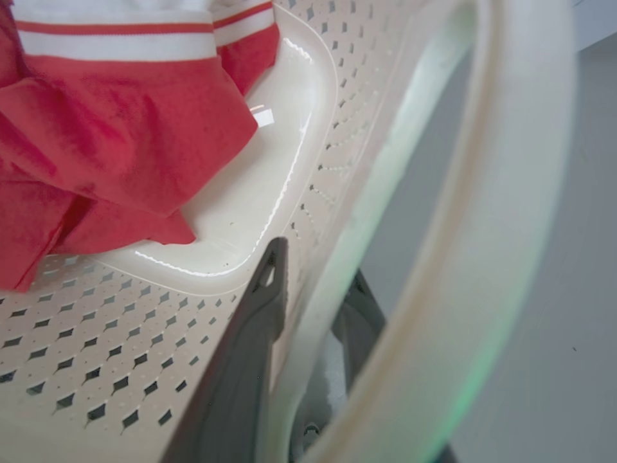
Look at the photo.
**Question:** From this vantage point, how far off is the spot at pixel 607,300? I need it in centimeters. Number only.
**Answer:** 40.3

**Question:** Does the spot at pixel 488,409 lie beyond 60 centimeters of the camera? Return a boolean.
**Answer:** False

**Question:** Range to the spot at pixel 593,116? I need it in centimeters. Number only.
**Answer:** 41.9

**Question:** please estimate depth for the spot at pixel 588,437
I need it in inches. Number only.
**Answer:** 15.1

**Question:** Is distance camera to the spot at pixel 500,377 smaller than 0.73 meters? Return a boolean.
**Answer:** True

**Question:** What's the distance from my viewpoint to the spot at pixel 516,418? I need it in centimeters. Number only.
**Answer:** 39.1

